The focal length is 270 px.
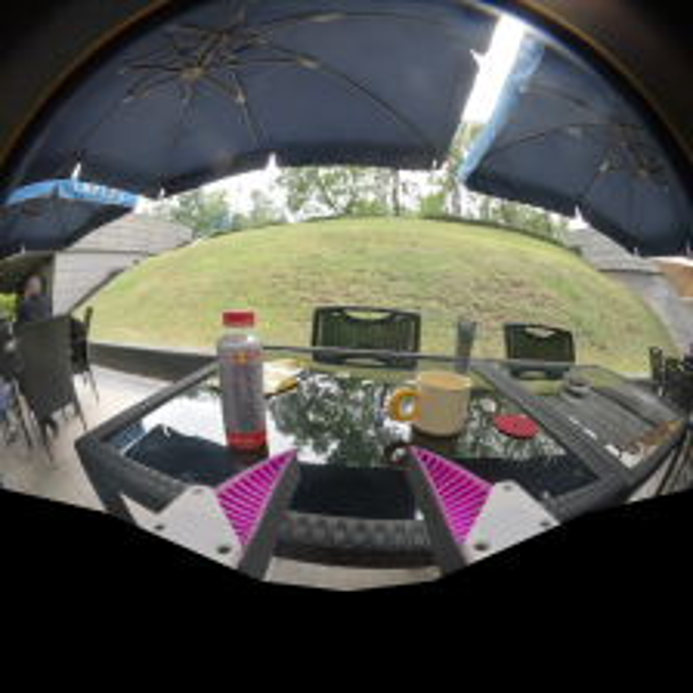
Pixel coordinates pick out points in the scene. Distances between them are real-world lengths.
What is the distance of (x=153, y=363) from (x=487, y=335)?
4.07 meters

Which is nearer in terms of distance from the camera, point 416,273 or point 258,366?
point 258,366

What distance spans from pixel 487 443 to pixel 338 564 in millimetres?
290

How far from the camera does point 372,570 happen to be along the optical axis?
16.3cm

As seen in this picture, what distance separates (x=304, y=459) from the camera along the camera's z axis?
31.8 centimetres

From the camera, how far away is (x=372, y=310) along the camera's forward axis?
1.20 metres

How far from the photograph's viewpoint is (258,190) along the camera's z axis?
15.014 feet

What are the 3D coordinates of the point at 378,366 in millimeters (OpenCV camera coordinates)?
(93, 60, 786)

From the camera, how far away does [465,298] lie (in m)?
3.63

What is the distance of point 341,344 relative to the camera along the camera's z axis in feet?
3.80

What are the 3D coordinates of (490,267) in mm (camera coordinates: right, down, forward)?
(2521, -1379, 4146)

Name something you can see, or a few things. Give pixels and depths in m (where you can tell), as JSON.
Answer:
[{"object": "bottle", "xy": [242, 382], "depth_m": 0.301}, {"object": "chair", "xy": [44, 372]}, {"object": "table", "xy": [125, 465]}, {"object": "pale cup", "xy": [440, 403], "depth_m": 0.368}]

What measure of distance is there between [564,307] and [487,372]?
4311 mm

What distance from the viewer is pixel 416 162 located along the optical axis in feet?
5.11

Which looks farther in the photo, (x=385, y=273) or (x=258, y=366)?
(x=385, y=273)

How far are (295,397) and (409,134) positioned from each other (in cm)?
185.6

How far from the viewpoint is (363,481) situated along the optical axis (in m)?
0.28

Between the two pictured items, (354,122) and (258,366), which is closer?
(258,366)
